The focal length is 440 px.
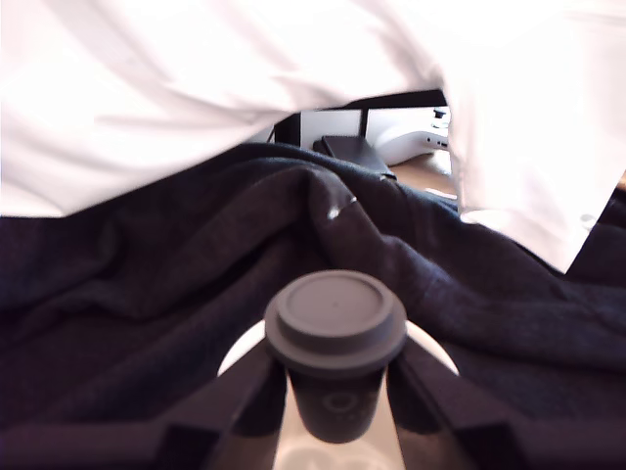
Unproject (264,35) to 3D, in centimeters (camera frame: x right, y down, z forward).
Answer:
(-2.8, -10.7, 24.1)

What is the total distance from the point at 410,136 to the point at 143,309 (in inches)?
13.36

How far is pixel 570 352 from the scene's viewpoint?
26.0cm

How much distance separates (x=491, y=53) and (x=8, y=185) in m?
0.311

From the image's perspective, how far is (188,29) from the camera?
0.240m

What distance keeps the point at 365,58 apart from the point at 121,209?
0.653ft

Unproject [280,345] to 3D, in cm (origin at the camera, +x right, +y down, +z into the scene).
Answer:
(-0.8, 2.4, 9.5)

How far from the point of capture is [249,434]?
0.303ft

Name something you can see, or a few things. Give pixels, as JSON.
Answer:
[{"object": "grey coffee capsule", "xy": [335, 314]}]

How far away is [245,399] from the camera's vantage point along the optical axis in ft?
0.291

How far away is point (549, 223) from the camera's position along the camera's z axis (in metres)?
0.325

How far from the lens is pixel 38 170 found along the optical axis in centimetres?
27.7

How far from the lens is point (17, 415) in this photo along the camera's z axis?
21.3 centimetres

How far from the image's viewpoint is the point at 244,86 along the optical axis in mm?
256

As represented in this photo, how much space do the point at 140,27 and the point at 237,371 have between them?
0.211 m
